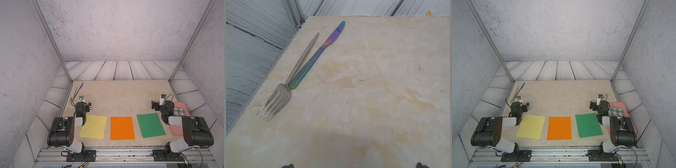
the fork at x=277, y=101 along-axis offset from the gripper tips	11.0 cm.
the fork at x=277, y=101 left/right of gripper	Left.
